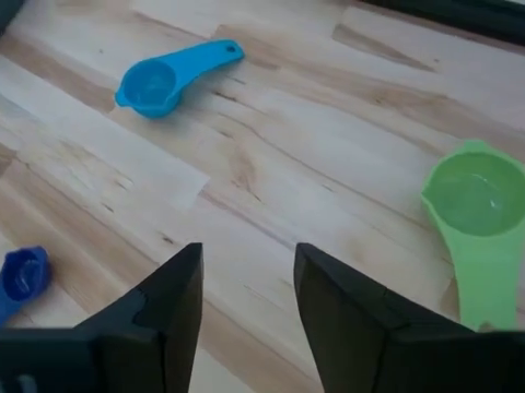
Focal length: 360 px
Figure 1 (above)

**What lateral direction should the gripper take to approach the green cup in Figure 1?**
right

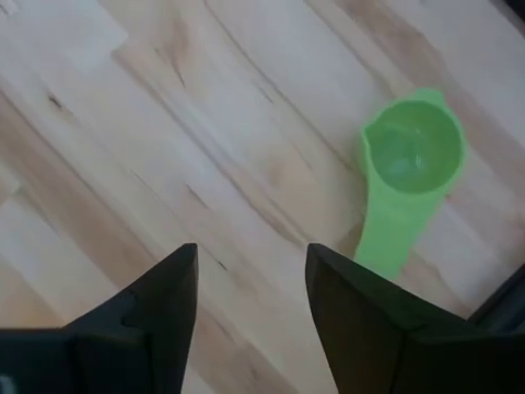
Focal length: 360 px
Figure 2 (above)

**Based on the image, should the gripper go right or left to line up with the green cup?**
right

